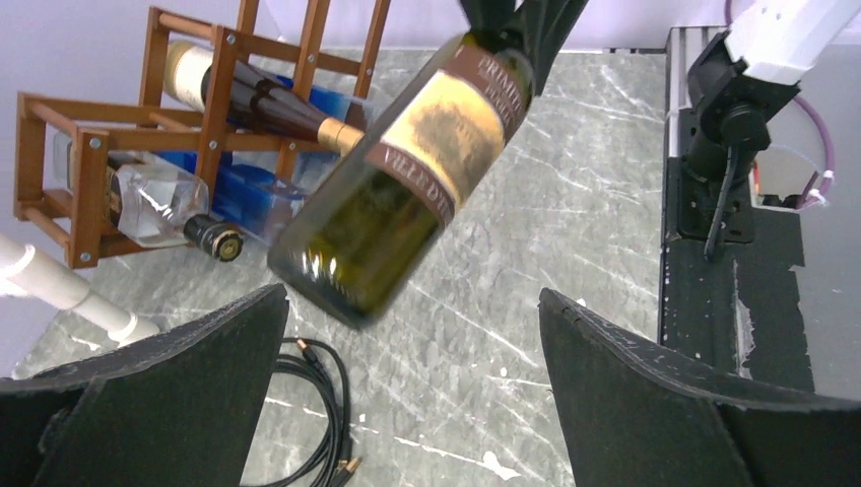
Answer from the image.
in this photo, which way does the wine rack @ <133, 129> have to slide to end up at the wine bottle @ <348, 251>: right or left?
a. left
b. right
b. right
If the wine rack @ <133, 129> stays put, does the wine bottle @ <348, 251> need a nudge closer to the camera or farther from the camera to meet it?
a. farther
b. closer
a. farther
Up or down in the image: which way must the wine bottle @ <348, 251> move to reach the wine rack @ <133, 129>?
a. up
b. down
a. up
